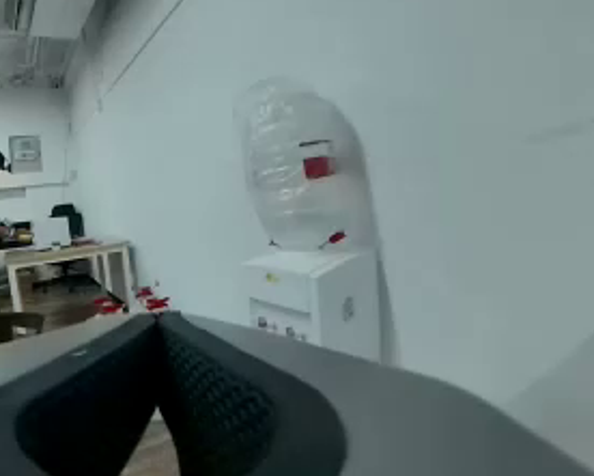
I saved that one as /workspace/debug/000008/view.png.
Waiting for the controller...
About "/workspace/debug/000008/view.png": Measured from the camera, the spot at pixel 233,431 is 8.3 centimeters away.
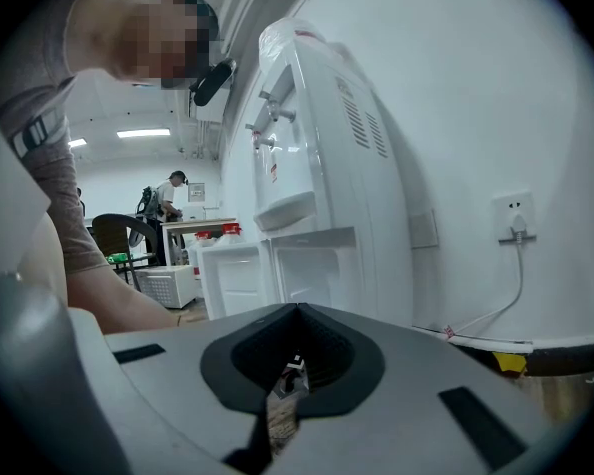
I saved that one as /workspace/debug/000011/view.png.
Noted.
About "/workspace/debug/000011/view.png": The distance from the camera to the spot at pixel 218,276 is 53.2 centimeters.
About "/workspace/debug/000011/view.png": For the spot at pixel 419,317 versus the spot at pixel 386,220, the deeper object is the spot at pixel 419,317.
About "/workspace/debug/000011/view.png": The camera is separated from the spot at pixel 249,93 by 138.0 centimeters.
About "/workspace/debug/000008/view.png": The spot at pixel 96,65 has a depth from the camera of 247.7 centimeters.
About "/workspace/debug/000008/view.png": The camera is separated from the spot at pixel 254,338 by 10.9 centimeters.
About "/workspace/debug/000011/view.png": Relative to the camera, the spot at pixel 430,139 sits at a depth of 23.8 centimeters.
